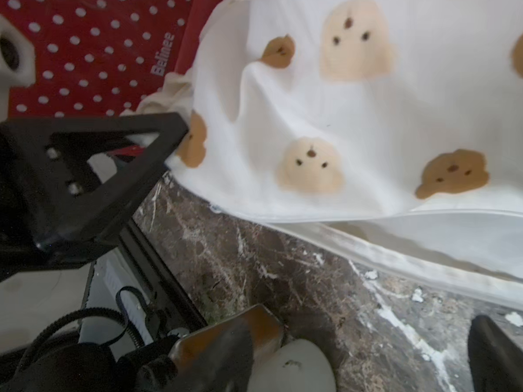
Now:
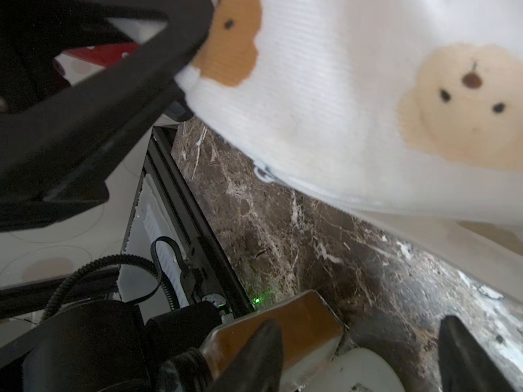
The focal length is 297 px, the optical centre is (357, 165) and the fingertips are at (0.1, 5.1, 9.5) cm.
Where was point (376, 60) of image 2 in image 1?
[262, 151]
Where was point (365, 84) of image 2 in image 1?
[257, 162]
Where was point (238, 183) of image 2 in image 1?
[192, 228]
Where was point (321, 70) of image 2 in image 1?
[236, 159]
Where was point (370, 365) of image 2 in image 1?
[301, 348]
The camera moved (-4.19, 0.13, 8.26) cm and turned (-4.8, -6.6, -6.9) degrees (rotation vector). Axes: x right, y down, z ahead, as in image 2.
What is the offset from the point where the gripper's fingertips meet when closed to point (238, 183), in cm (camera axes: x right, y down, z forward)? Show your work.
Match in image 1: (192, 228)
Lens distortion: small
Corrected for the turn = (192, 228) rotated by (4.8, 6.6, 6.9) degrees = (231, 183)
Shift in x = 231 - 238 = -7 px, too small to triangulate
Estimated depth: about 31.2 cm
Right of the camera: about -12.5 cm
Down from the camera: about 1.7 cm
Offset = (right, down, depth) - fingertips = (-12.5, 1.7, 31.2) - (0.1, 5.1, 9.5) = (-12.6, -3.4, 21.7) cm
Is that point where the fingertips would close? no
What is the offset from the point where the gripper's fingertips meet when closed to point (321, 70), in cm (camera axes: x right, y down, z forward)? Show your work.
Match in image 1: (236, 159)
Lens distortion: small
Corrected for the turn = (236, 159) rotated by (4.8, 6.6, 6.9) degrees = (277, 123)
Shift in y = 123 - 70 = 53 px
Pixels from centre = 123 - 165 = -42 px
Depth = (focal length * move down - pixels from centre * move ahead) / shift = (297 * 0.13 - (-42) * 8.26) / 53 = (38.61 - (-346.92)) / 53 = 385.53 / 53 = 7.3 cm
Right of the camera = (x - centre x) * depth / focal length = (321 - 357) * 7.3 / 297 = -0.9 cm
Down from the camera = (y - centre y) * depth / focal length = (70 - 165) * 7.3 / 297 = -2.3 cm
Offset = (right, down, depth) - fingertips = (-0.9, -2.3, 7.3) - (0.1, 5.1, 9.5) = (-1.0, -7.4, -2.2) cm
Is that point where the fingertips would close? no
